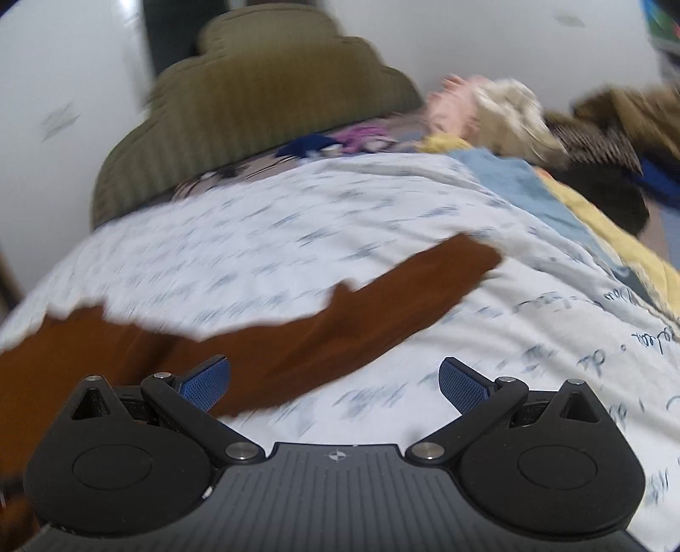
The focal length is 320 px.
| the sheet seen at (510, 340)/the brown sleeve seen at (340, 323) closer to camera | The sheet. |
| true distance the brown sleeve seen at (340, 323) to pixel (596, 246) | 11.5 in. |
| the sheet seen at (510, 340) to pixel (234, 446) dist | 8.4 in. |
